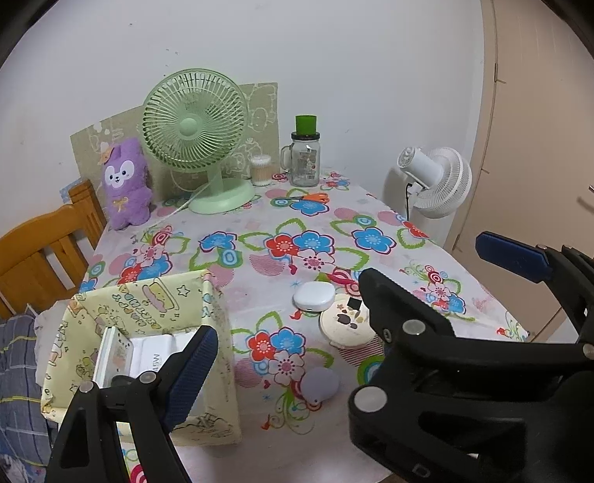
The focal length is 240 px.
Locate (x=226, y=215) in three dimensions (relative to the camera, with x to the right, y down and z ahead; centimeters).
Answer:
(-15.5, -5.9, 51.3)

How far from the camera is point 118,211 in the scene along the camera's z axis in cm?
46.7

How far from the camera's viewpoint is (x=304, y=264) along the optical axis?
0.378 metres

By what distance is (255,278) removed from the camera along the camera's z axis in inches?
13.90

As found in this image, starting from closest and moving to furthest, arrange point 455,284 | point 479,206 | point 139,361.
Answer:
point 139,361
point 455,284
point 479,206

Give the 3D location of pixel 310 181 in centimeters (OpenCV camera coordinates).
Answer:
(3.4, -15.7, 61.4)

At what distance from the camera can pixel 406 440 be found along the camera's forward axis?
3.3 cm

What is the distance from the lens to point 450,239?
1268mm

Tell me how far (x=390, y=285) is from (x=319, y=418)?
0.621ft

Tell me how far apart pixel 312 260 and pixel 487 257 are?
28.6 centimetres

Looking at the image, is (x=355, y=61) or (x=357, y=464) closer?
(x=357, y=464)

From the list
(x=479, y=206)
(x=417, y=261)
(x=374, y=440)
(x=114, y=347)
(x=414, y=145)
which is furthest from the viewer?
(x=479, y=206)

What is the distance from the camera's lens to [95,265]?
15.13 inches

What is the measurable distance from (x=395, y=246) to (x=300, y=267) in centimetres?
18.8

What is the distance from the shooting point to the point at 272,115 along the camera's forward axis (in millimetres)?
617

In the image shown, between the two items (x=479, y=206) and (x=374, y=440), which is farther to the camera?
(x=479, y=206)

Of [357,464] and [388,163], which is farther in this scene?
[388,163]

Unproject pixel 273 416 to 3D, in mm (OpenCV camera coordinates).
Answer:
(-24, 173, 193)

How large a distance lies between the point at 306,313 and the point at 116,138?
0.635m

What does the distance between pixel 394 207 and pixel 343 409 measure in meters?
0.963

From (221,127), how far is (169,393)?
0.436m

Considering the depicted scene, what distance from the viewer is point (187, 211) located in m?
0.545

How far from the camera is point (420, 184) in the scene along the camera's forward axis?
0.768m
